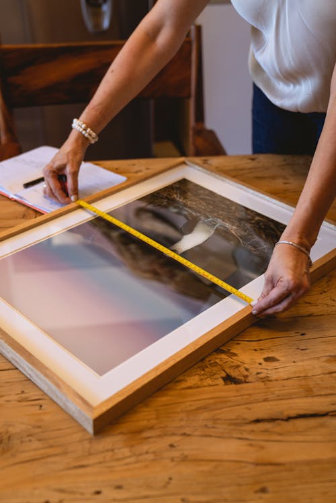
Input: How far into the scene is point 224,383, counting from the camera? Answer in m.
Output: Estimated at 1.60 m.
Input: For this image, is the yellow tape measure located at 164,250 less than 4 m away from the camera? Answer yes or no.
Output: Yes.
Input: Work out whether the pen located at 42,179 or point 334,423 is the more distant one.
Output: The pen located at 42,179 is farther.
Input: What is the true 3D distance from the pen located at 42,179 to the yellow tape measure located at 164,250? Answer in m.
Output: 0.52 m or so.
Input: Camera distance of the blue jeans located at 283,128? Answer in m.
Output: The depth is 2.38 m.
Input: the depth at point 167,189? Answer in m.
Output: Roughly 2.08 m.
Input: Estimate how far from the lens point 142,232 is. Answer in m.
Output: I'd say 1.90 m.
